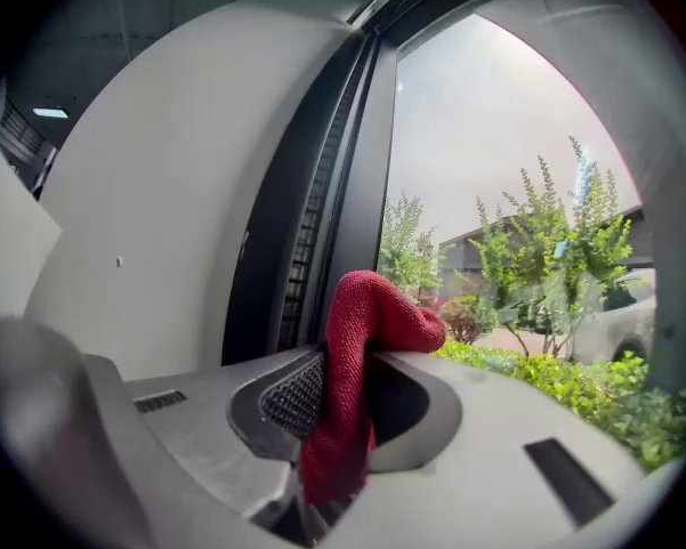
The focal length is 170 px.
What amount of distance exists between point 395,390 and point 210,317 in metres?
0.150

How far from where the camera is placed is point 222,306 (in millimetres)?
133

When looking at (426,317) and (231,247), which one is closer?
(426,317)

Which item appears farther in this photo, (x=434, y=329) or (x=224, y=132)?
(x=224, y=132)

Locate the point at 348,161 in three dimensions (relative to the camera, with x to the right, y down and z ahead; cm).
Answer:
(0.5, -11.3, 15.1)

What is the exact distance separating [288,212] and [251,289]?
0.253ft

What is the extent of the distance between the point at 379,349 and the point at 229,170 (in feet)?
0.634

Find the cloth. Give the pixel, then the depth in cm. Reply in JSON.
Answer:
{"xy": [350, 376], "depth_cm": 8.5}

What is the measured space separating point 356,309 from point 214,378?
0.240 feet

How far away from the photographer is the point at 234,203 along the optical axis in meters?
0.136

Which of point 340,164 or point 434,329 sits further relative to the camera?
point 340,164

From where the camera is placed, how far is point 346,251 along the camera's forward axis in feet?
0.505

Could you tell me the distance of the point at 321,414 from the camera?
0.088 meters

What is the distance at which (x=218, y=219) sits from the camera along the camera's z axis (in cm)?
12.9

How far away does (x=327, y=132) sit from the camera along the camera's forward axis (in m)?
0.133

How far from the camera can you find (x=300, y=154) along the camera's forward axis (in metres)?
0.153

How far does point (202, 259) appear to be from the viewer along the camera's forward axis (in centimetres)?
12.4

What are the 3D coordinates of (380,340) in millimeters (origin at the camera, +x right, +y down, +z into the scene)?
(22, 39, 98)
